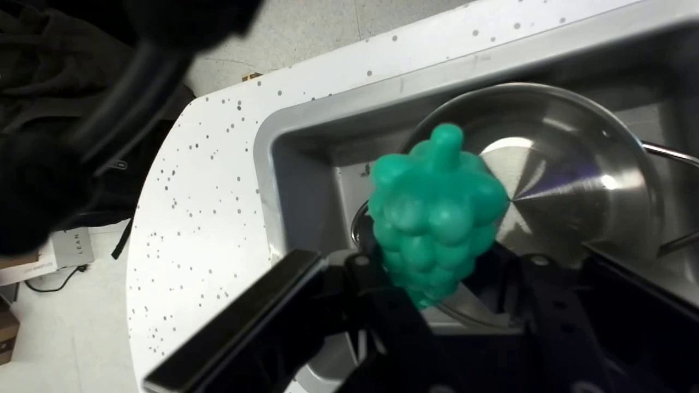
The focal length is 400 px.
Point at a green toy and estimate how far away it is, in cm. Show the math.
Position in the image: (438, 201)
Endpoints: (397, 154), (472, 271)
Span in pixels = sqrt((472 - 397)^2 + (271 - 154)^2) = 139 px
True span ≈ 4.7 cm
Depth = focal length * true span / span in pixels = 400 * 4.7 / 139 = 13.5 cm
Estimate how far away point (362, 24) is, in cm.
83.6
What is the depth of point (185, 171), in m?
0.289
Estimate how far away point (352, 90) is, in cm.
22.5
